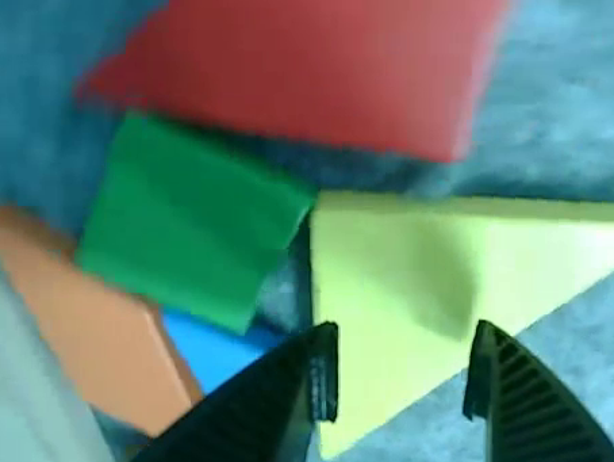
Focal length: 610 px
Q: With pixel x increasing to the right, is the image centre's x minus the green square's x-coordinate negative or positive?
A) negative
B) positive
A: B
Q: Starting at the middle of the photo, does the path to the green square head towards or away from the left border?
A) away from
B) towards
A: B
